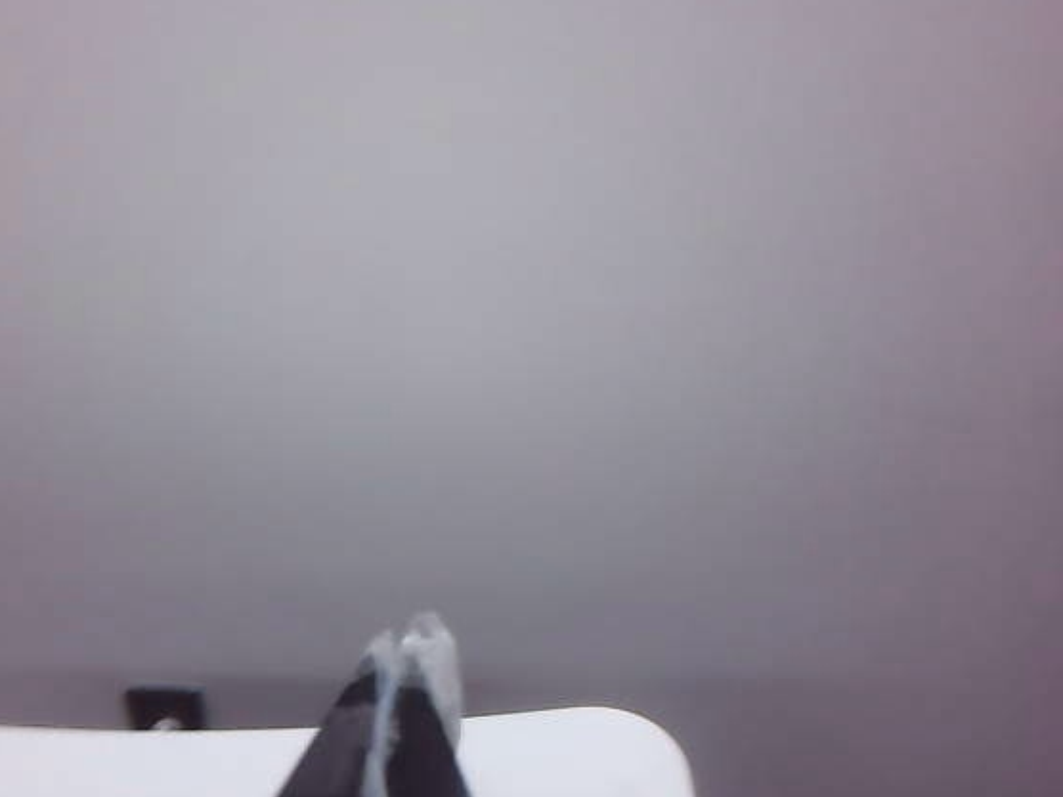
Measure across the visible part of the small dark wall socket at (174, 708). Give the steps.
Real size ≈ 9.2 cm
Opposite edges: (127, 708), (203, 708)
Size in the image = 203 − 127 = 76 px
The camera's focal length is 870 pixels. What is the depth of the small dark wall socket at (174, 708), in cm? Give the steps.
Depth = focal length × real size ÷ size in the image = 870 × 9.2 ÷ 76 = 105.3 cm
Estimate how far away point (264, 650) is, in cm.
95.2
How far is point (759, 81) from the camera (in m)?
0.684
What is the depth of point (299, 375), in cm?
83.0
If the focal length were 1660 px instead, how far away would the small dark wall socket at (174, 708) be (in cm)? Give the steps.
Depth = focal length × real size ÷ size in the image = 1660 × 9.2 ÷ 76 = 200.9 cm
